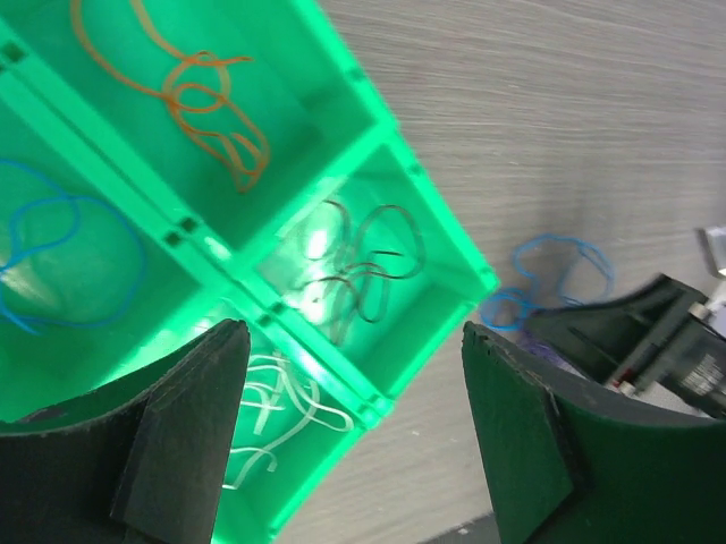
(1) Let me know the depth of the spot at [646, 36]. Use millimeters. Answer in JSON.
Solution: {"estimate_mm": 442}
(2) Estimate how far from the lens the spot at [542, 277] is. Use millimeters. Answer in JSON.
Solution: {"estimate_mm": 444}
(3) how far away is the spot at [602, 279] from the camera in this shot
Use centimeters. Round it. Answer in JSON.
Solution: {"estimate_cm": 49}
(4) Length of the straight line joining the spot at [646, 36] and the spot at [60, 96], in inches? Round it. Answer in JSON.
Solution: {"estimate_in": 20}
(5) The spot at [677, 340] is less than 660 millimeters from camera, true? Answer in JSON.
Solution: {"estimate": true}
